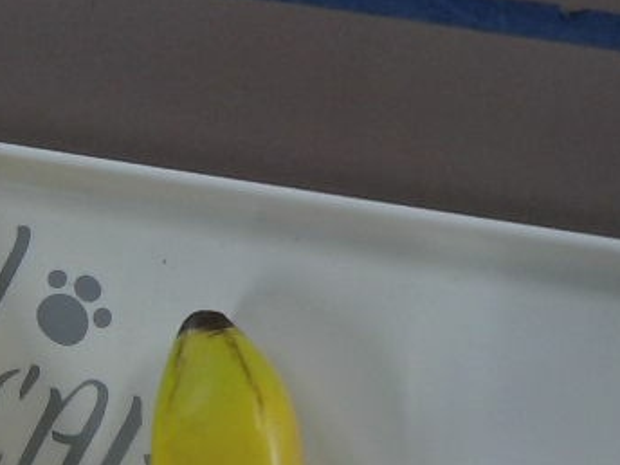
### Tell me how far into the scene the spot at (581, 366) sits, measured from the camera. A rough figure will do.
Estimated at 21 centimetres.

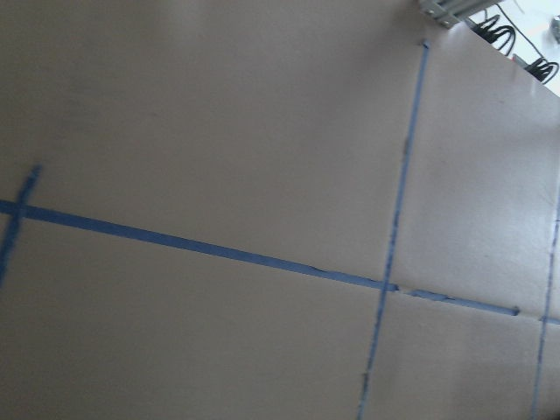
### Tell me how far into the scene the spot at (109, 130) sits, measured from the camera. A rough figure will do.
Estimated at 36 centimetres.

